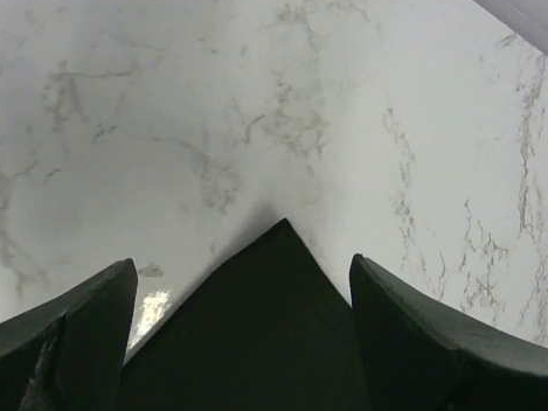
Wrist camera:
The z-distance from the camera to the spot at pixel column 291, row 388 is 21.4cm.
Of the spot at pixel column 113, row 154 and the spot at pixel column 432, row 65, the one nearer the lens is the spot at pixel column 113, row 154.
The spot at pixel column 451, row 4 and the spot at pixel column 464, row 346 differ in depth, and the closer of them is the spot at pixel column 464, row 346.
From the viewpoint of this photo, the spot at pixel column 413, row 376 is 9.4cm away.
The camera's distance to the spot at pixel column 143, row 253 comes out to 17.4cm.
A string stretched from the spot at pixel column 432, row 65 to the spot at pixel column 113, row 154 would measure 16.3cm.
The spot at pixel column 291, row 388 and the spot at pixel column 413, row 376 sit about 13.2cm from each other.
